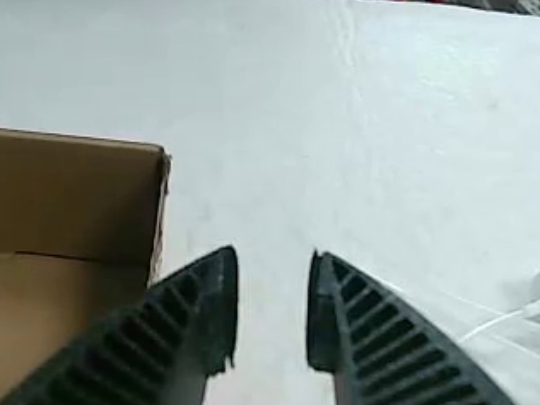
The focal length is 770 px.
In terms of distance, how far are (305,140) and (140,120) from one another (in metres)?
0.083

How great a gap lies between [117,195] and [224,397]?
0.269 feet

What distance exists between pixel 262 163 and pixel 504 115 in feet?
0.452

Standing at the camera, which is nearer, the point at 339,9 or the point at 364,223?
the point at 364,223

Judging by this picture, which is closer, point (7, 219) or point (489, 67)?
point (7, 219)

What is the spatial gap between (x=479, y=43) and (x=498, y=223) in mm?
158

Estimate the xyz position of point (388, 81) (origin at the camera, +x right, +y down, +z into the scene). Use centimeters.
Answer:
(6.6, -6.8, 42.9)

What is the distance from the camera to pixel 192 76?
421 millimetres

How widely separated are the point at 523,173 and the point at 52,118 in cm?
23.4

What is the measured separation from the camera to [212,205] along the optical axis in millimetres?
347

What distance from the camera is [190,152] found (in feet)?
1.226

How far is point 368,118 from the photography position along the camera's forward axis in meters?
0.402

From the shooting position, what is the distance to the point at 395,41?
0.461 meters

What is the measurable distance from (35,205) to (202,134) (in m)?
0.112

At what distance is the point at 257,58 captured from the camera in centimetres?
43.8

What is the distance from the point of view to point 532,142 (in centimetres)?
39.6

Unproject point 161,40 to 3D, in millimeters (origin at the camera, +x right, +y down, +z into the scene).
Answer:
(-63, -95, 448)

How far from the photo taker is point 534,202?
36.2cm

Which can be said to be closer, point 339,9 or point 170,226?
point 170,226

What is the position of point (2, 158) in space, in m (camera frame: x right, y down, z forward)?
(-0.095, -0.016, 0.275)

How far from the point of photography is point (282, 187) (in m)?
0.358
